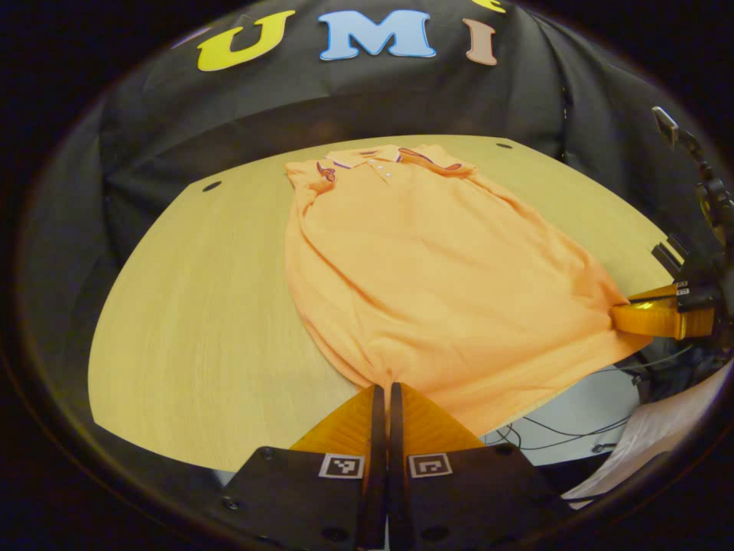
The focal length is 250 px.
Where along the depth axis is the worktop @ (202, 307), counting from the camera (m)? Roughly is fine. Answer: The distance between the lens and the worktop @ (202, 307) is 0.23 meters.
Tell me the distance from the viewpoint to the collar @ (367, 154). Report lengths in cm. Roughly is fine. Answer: From the lens, the collar @ (367, 154) is about 51 centimeters away.
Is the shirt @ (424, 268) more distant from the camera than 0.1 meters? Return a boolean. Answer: True
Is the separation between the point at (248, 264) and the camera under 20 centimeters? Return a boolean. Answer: False
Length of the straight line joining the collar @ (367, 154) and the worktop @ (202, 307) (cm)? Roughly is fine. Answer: The collar @ (367, 154) and the worktop @ (202, 307) sit about 49 centimeters from each other.
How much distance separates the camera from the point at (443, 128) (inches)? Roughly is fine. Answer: Seen from the camera, the point at (443, 128) lies at a depth of 27 inches.
